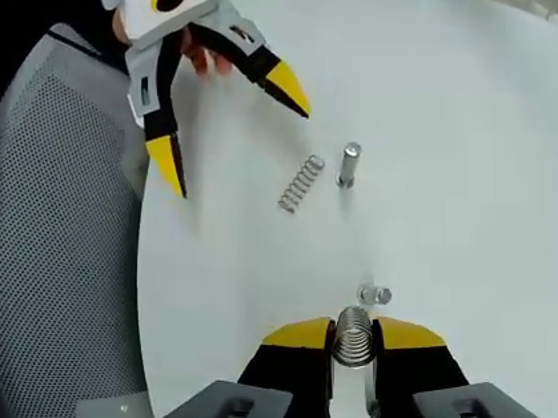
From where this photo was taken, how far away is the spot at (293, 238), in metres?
Looks like 0.233 metres.
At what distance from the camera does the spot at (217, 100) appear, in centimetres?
Around 29.1 centimetres.
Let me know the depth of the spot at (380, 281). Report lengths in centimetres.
It's 21.1 centimetres away.
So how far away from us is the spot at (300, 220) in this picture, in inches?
About 9.3 inches from the camera.
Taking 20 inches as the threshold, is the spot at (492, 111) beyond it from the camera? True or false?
false
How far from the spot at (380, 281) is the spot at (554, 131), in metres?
Straight line: 0.321 metres.
